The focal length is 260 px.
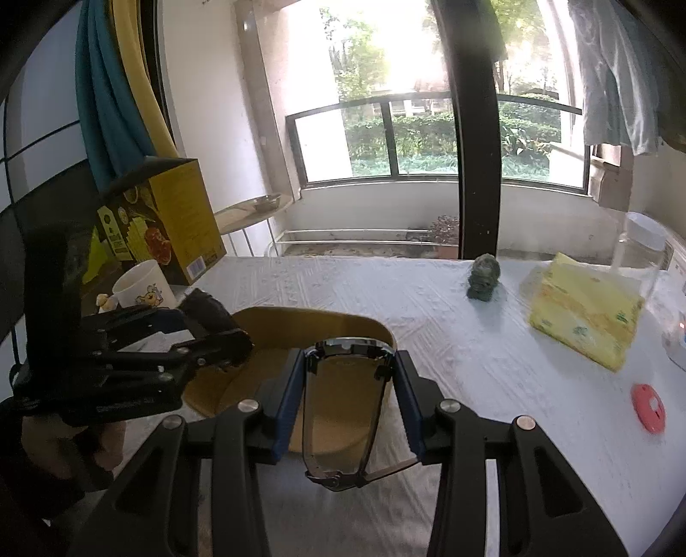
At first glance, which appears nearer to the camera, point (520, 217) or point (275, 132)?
point (520, 217)

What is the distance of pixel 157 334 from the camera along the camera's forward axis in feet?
1.051

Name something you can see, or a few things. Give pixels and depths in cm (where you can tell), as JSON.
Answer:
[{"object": "metal-band watch", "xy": [347, 411]}, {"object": "yellow box", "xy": [172, 214], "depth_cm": 37.2}, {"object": "cartoon mug", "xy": [144, 285], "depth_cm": 31.5}]

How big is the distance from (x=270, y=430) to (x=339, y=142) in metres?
2.063

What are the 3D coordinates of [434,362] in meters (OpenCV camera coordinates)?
(0.079, 0.068, 0.220)

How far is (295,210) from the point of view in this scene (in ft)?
6.952

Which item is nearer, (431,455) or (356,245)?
(431,455)

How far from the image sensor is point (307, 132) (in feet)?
5.900

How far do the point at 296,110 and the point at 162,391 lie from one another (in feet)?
7.158

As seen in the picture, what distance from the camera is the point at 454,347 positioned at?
0.229 meters

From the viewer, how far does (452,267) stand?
0.338 metres

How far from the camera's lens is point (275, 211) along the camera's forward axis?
1.022 metres

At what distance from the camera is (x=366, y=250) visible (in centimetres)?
196.0

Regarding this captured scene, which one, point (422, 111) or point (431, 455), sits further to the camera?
point (422, 111)

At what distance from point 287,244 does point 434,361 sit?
2104 millimetres

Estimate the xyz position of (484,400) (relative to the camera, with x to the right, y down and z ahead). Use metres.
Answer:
(0.110, 0.090, 0.175)

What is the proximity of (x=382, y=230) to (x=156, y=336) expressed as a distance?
1806mm

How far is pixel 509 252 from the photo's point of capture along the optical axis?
1597mm
